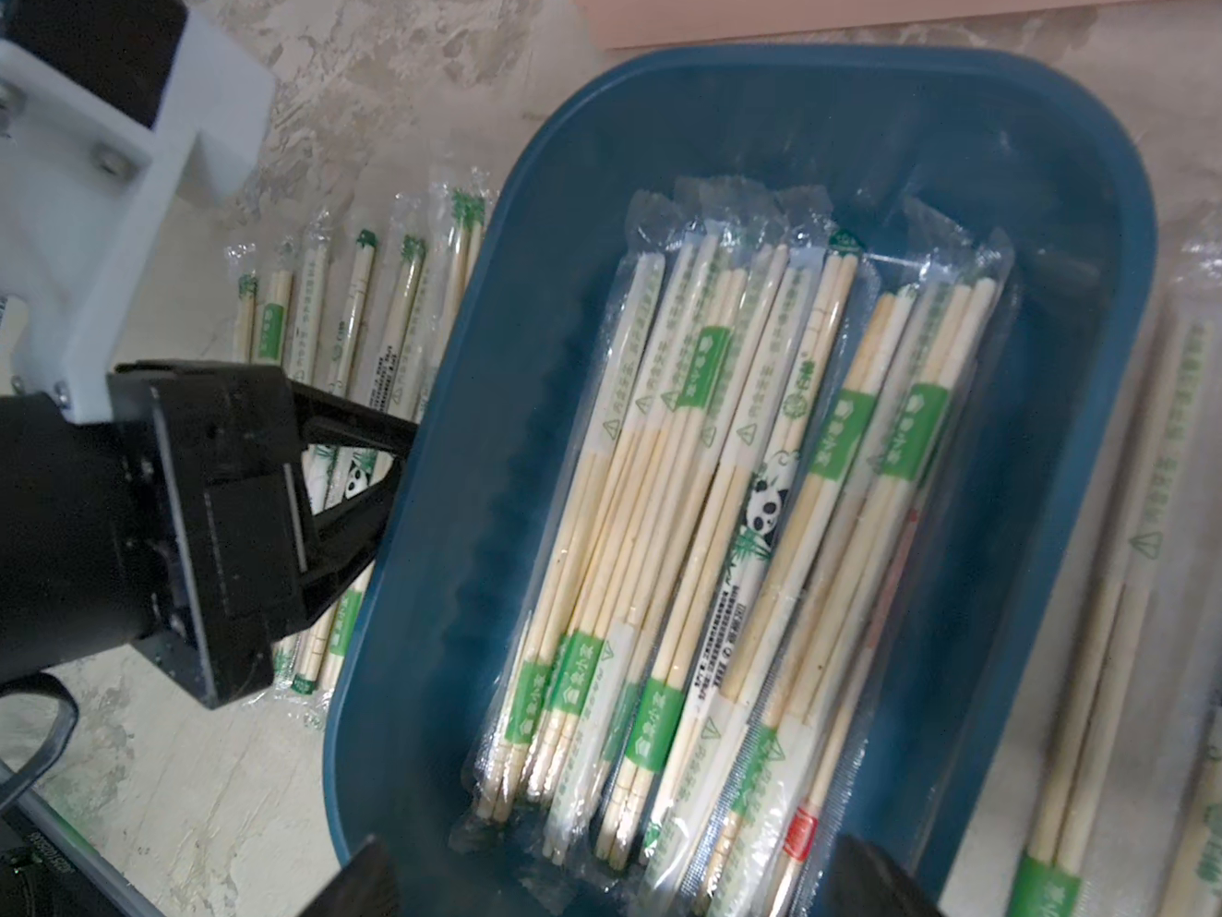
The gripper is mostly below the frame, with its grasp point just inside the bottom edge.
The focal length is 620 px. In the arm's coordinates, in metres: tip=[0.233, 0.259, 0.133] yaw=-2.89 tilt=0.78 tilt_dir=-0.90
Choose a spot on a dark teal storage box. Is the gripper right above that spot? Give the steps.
Dark teal storage box: at (1132, 279)
Going straight down, the gripper lands at: (748, 798)
Offset right in the picture ~ 0.091 m
Offset up in the picture ~ 0.102 m
Picture right, in the arm's axes = (cos(yaw), sin(yaw)) = (cos(-2.89), sin(-2.89)) = (-0.969, -0.249)
Picture up, in the arm's axes = (-sin(yaw), cos(yaw)) = (0.249, -0.969)
Move = offset right * picture right + offset up * picture up = 0.091 * (-0.969, -0.249) + 0.102 * (0.249, -0.969) = (-0.063, -0.121) m
Goal = tip + move = (0.233, 0.259) + (-0.063, -0.121) = (0.170, 0.138) m
Distance to move = sqrt((-0.063)**2 + (-0.121)**2) = 0.136 m
Lined up (within 0.02 m)? 0.136 >= 0.02, so no
